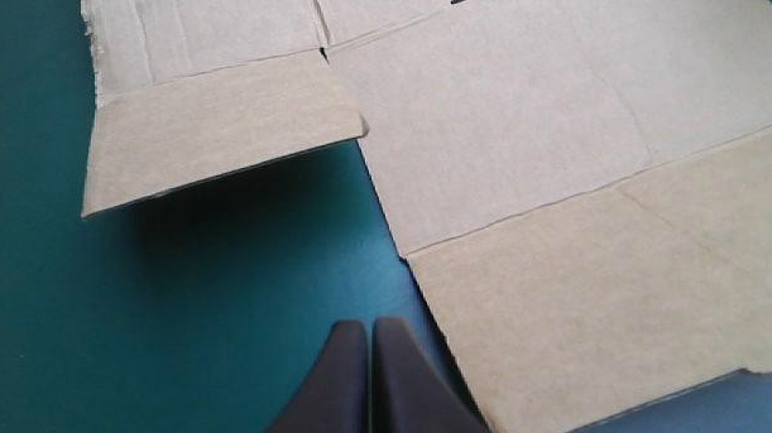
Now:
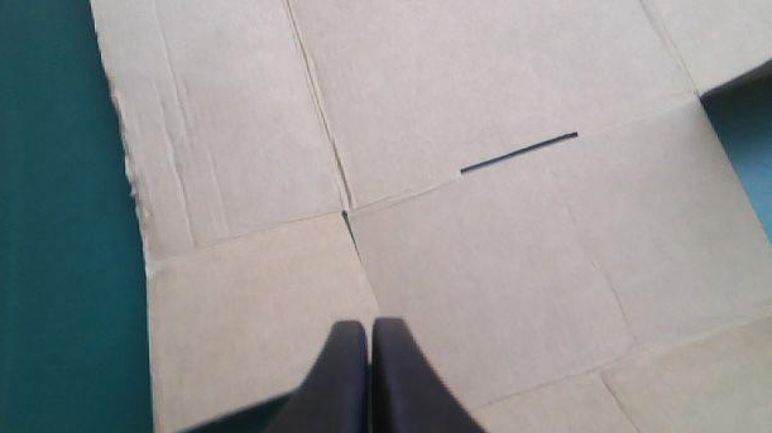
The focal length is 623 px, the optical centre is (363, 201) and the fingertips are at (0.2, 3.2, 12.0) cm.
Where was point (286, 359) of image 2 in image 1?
[245, 144]
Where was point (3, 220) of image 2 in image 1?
out of view
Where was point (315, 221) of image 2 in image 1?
[288, 58]
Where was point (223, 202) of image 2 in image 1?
[186, 39]
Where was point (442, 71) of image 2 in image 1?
out of view
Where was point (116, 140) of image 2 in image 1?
out of view
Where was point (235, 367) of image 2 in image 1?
[185, 156]
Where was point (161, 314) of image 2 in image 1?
[107, 130]
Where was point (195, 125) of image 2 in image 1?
out of view
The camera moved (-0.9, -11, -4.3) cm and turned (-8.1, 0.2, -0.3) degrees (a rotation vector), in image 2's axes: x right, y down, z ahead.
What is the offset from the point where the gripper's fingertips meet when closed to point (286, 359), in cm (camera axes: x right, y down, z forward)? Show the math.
Same point in image 1: (245, 144)
Lens distortion: small
Corrected for the turn = (245, 144) rotated by (8.1, -0.2, 0.3) degrees = (240, 53)
Shift in y = 53 - 359 = -306 px
Pixels from centre = 53 - 201 = -148 px
Depth = (focal length × move down - pixels from centre × move ahead) / shift = (623 × (-11) - (-148) × (-4.3)) / (-306) = (-6853 - 636.4) / (-306) = -7489.4 / (-306) = 24.5 cm
Right of the camera = (x - centre x) × depth / focal length = (286 - 363) × 24.5 / 623 = -3.0 cm
Down from the camera = (y - centre y) × depth / focal length = (359 - 201) × 24.5 / 623 = 6.2 cm
Offset = (right, down, depth) - fingertips = (-3.0, 6.2, 24.5) - (0.2, 3.2, 12.0) = (-3.2, 3.0, 12.5) cm
Would the fingertips close on that exact spot? no
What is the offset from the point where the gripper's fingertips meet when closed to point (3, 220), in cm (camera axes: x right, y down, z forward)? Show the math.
Same point in image 1: out of view, so can't triangulate
Depth by eye ≈ 31.6 cm
Right of the camera ≈ -18.1 cm
Down from the camera ≈ 1.0 cm
Offset = (right, down, depth) - fingertips = (-18.1, 1.0, 31.6) - (0.2, 3.2, 12.0) = (-18.3, -2.2, 19.6) cm
Would the fingertips close on that exact spot? no
